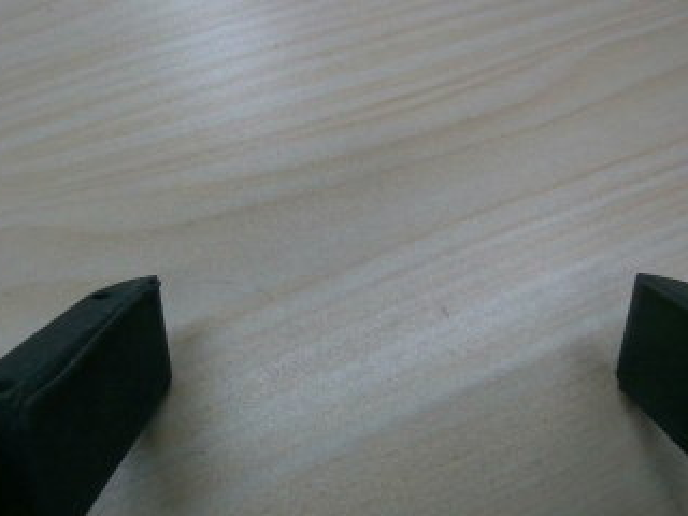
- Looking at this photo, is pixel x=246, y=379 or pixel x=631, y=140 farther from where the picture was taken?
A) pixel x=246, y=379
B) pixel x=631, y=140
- B
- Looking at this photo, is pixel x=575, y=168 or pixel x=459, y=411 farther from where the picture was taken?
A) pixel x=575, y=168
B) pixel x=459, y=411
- A
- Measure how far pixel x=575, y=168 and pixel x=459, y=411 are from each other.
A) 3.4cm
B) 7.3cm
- B
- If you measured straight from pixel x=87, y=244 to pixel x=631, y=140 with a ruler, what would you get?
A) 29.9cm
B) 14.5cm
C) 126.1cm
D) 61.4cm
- B
